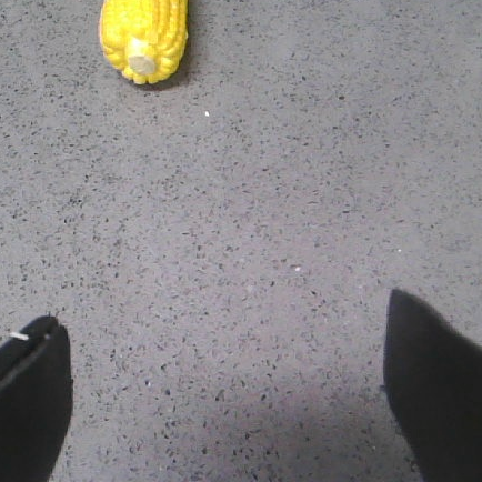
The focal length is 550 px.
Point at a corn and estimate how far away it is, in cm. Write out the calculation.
Location: (143, 12)
Endpoints: (101, 16), (186, 16)
Size in the image = 186 - 101 = 85 px
Physical size ≈ 4.9 cm
Distance from the camera = focal length × physical size / size in the image = 550 × 4.9 / 85 = 31.7 cm
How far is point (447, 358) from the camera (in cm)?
9.1
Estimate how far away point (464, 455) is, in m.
0.086
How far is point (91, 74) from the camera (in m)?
0.343
